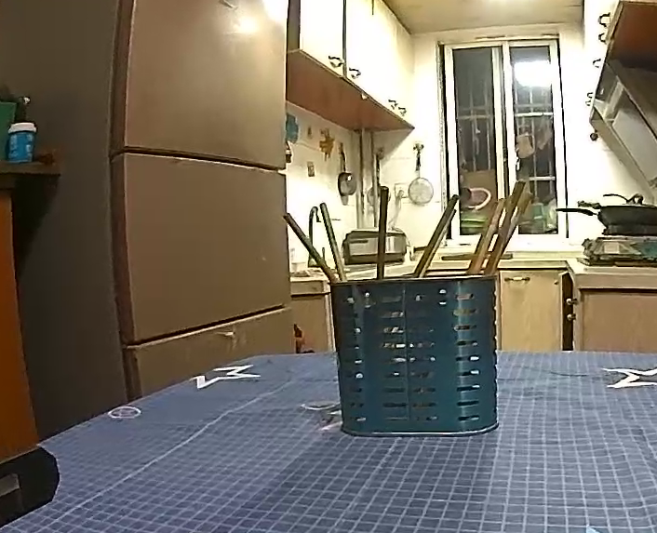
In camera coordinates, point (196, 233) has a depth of 1.16 m.
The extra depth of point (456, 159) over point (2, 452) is 2.75 m.
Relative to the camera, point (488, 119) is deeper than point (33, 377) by 2.47 m.
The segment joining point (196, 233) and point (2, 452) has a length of 0.59 m.
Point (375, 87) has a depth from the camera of 2.89 m.
